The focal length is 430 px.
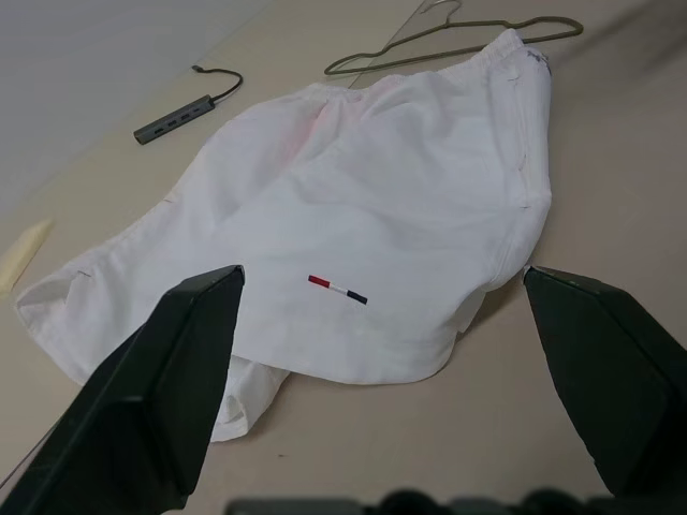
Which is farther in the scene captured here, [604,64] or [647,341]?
[604,64]

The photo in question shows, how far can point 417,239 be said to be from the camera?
25.9 cm

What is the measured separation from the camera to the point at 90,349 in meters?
0.306

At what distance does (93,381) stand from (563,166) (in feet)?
0.980

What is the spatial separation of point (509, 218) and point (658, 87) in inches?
7.03

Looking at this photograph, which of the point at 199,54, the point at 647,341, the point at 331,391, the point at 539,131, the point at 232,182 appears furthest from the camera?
the point at 199,54

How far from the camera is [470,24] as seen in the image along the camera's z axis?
0.487 meters

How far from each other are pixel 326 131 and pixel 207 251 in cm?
15.0

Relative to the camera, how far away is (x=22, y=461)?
0.264 metres

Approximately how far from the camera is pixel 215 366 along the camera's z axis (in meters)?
0.084

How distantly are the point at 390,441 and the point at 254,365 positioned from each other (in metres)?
0.086

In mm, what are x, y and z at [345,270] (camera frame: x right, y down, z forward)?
(1, 7, 255)

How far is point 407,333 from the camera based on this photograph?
0.699ft

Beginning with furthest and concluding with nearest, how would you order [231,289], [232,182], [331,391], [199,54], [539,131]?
[199,54] > [232,182] > [539,131] > [331,391] > [231,289]

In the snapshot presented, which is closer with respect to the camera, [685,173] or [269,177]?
[685,173]

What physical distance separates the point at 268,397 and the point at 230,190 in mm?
217

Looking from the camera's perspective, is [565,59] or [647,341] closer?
[647,341]

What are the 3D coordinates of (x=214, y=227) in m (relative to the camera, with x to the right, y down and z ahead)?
(-0.106, -0.025, 0.348)

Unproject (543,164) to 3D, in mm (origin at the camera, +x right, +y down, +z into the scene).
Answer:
(131, -62, 275)

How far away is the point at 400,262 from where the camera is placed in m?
0.248

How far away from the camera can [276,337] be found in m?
0.241

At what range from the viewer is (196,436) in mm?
74

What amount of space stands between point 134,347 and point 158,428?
0.53 inches
